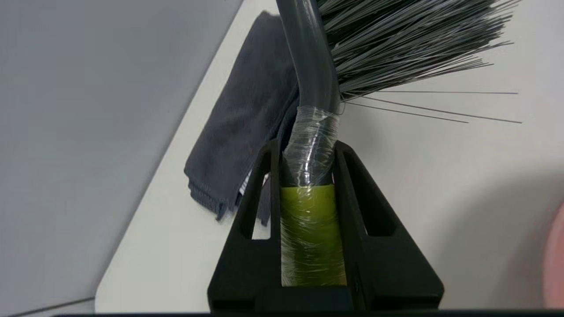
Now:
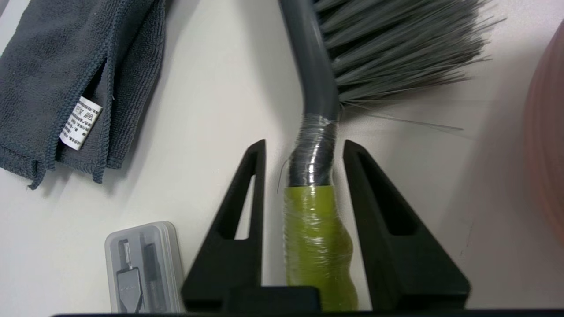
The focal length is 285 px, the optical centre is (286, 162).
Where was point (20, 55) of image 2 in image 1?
[216, 132]
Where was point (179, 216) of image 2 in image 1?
hidden
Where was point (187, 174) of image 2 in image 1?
hidden
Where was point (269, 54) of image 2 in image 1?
[387, 139]
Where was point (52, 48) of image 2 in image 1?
[236, 129]
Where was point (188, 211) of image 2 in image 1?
hidden
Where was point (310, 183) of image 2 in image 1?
moved
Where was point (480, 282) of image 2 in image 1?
out of view
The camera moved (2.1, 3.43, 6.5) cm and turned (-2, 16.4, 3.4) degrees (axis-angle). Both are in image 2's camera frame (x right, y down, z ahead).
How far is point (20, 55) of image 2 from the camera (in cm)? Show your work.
In image 1: (216, 132)
Lens distortion: small
With the camera's turn undone = (216, 132) rotated by (2, -16.4, -3.4) degrees = (117, 125)
Disparity in x = 117 − 20 = 97 px
Pixels from centre = 117 − 286 = -169 px
Depth = (focal length × move right − pixels from centre × move ahead) ÷ disparity = (285 × 2.1 − (-169) × 6.5) ÷ 97 = (598.5 − (-1098.5)) ÷ 97 = 1697 ÷ 97 = 17.5 cm
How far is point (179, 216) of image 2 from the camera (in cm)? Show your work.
In image 1: hidden, so can't triangulate
Estimated depth ≈ 16.1 cm
